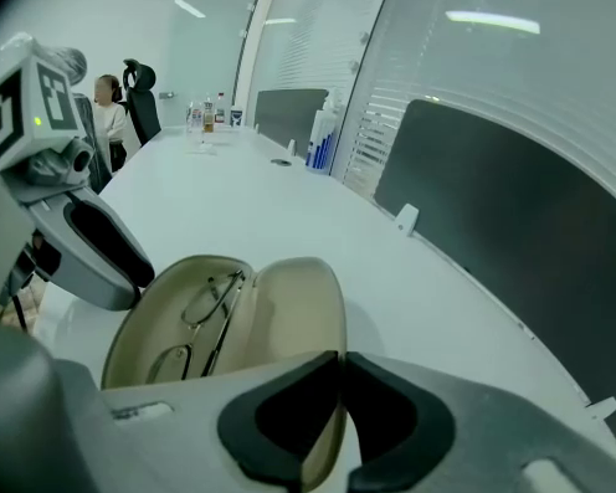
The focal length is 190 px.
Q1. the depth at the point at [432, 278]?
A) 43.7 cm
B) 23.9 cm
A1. B

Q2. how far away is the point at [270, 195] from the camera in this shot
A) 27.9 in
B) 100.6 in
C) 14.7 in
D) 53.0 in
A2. C

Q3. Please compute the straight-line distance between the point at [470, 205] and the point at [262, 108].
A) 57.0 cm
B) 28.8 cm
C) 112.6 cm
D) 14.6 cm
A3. C

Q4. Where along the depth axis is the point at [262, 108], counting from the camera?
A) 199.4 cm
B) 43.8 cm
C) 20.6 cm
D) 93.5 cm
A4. D

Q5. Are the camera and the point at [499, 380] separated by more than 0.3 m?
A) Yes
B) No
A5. B

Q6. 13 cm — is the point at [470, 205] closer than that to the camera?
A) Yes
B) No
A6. B

